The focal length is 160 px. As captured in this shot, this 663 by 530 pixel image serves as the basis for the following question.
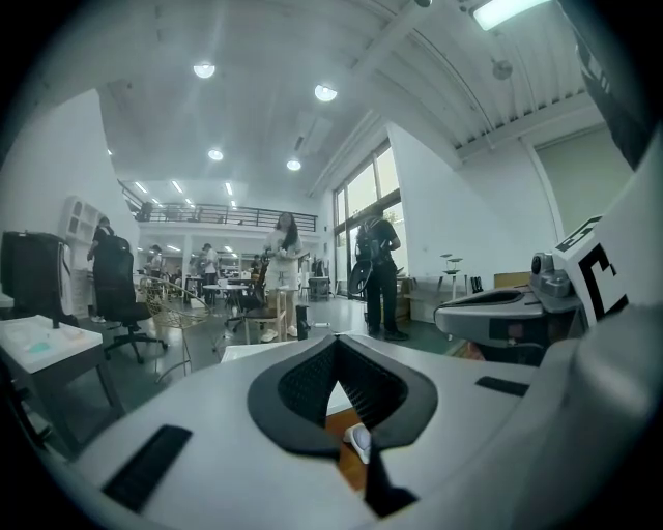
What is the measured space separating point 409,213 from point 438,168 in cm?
97.3

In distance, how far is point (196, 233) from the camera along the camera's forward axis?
4.442 m

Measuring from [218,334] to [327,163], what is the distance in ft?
18.499

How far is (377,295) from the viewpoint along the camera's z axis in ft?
6.600

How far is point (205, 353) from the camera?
1.169 meters

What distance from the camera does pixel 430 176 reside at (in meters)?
2.273

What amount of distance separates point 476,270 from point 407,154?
100.34 inches

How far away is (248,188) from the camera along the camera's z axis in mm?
5395

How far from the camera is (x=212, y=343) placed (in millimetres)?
1411

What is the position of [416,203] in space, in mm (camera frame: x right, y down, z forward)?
(1546, -1090, 2578)

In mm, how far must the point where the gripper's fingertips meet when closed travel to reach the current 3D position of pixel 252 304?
2350

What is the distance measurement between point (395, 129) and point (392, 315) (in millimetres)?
3961

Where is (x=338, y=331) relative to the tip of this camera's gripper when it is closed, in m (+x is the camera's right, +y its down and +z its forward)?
(0.062, 0.927, 1.968)

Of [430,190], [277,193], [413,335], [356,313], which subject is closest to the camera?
[413,335]

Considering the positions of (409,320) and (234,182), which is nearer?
(409,320)

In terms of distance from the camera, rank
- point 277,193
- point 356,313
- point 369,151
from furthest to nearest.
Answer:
point 277,193 → point 369,151 → point 356,313

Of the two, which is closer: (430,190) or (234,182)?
(430,190)

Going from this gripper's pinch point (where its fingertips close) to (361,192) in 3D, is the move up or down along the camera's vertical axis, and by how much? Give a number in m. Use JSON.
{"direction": "up", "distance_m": 2.302}

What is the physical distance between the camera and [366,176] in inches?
174.56

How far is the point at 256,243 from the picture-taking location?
18.261ft

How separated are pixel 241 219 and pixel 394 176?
5.424 meters

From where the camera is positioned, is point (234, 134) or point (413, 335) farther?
point (234, 134)

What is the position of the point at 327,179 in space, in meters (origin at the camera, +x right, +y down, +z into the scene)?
(-0.209, -3.228, 5.648)

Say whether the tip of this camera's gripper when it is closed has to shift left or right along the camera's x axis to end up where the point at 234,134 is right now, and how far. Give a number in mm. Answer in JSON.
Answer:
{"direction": "left", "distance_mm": 3141}

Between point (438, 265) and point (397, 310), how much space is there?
1000mm

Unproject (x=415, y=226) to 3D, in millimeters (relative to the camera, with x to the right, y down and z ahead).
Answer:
(1511, -661, 2616)

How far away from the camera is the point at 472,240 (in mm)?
1758
